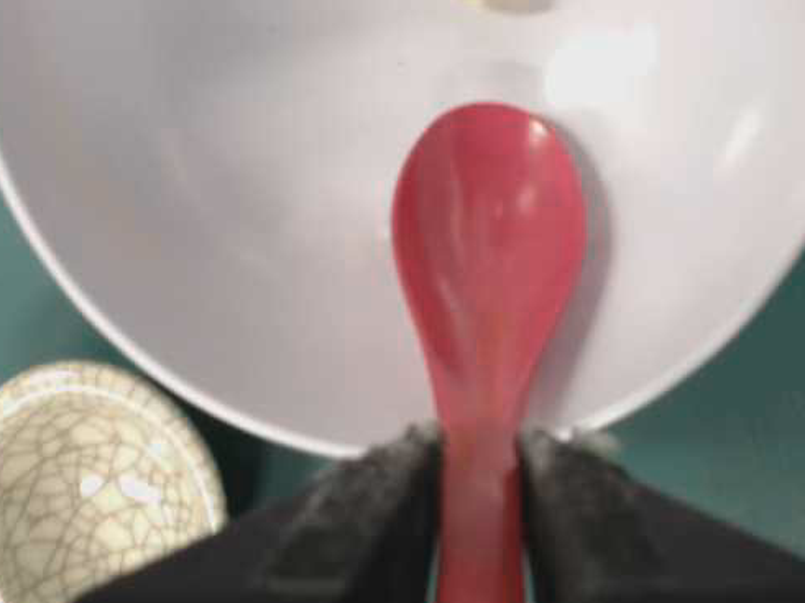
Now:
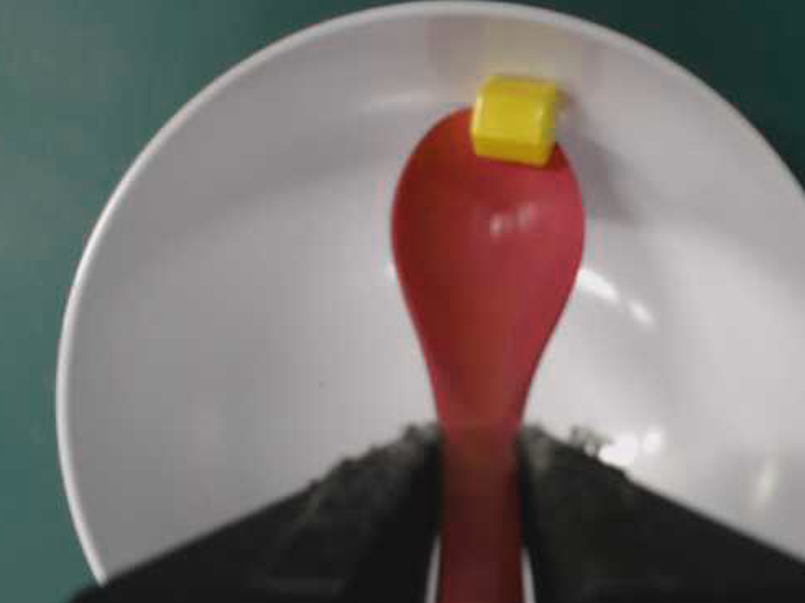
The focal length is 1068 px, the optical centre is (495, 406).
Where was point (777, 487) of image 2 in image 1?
[787, 110]
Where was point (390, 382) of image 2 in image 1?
[358, 30]
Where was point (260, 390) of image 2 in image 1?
[211, 30]
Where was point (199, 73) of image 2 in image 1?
out of view
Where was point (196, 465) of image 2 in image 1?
[138, 104]
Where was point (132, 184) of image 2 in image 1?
out of view
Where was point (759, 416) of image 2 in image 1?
[770, 36]
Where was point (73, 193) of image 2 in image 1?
out of view
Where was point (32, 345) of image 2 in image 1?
out of view
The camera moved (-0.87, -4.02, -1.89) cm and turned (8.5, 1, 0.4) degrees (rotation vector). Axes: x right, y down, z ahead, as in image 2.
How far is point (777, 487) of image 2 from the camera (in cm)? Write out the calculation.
Match in image 1: (787, 110)
Lens distortion: small
Without the rotation = (787, 110) rotated by (-8.5, -1, -0.4) degrees = (757, 274)
Shift in y = 274 - 487 = -213 px
Pixels from centre = 274 - 406 = -132 px
Depth = (focal length * move down - pixels from centre * move ahead) / shift = (1068 * (-4.02) - (-132) * (-1.89)) / (-213) = (-4293.36 - 249.48) / (-213) = -4542.84 / (-213) = 21.3 cm
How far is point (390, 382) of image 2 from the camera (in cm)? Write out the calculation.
Match in image 1: (358, 30)
Lens distortion: small
Without the rotation = (358, 30) rotated by (-8.5, -1, -0.4) degrees = (343, 201)
Shift in y = 201 - 382 = -181 px
Pixels from centre = 201 - 406 = -205 px
Depth = (focal length * move down - pixels from centre * move ahead) / shift = (1068 * (-4.02) - (-205) * (-1.89)) / (-181) = (-4293.36 - 387.45) / (-181) = -4680.81 / (-181) = 25.9 cm
